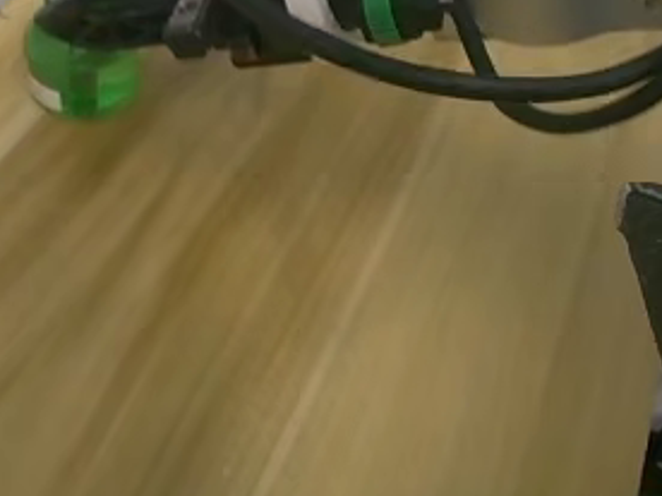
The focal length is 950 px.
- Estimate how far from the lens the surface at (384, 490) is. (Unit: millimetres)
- Around 293 mm
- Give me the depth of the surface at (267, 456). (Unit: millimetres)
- Around 293 mm
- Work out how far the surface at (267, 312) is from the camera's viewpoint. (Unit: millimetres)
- Around 322 mm
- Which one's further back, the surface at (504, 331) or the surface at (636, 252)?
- The surface at (504, 331)
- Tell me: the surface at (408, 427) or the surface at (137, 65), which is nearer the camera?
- The surface at (408, 427)
